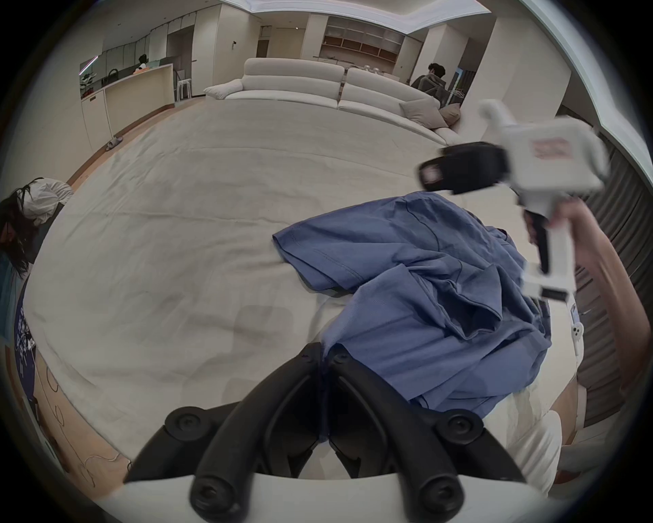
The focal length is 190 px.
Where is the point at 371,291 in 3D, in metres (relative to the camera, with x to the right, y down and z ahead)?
(0.039, 0.025, 0.162)

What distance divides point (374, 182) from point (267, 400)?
0.350 metres

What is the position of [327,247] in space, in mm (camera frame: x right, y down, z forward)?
(0, -16, 206)

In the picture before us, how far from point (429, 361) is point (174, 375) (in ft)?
0.737

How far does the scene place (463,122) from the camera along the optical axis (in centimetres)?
136.6

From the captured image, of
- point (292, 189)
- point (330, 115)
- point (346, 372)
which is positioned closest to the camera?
point (346, 372)

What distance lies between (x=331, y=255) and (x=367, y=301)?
0.207 feet

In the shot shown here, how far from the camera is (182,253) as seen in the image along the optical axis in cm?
17.9

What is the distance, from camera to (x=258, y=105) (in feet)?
1.839

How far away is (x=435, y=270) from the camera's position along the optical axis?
0.594ft

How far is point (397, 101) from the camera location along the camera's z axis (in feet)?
5.137

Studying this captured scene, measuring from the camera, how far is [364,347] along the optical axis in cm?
14.3

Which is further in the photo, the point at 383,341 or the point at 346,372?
the point at 383,341

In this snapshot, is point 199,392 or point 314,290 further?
point 314,290

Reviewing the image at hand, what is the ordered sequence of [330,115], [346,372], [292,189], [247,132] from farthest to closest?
[330,115]
[247,132]
[292,189]
[346,372]

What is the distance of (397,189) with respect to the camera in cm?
33.2

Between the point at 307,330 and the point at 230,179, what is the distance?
25.0 cm

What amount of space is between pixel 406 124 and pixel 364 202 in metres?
1.776

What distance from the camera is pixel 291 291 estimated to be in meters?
0.185

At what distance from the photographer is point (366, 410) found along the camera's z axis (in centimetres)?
6.7

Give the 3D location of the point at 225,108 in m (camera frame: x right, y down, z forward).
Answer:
(-0.394, -0.600, 0.524)

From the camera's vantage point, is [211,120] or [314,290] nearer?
[314,290]

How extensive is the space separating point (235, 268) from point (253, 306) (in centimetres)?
4.6
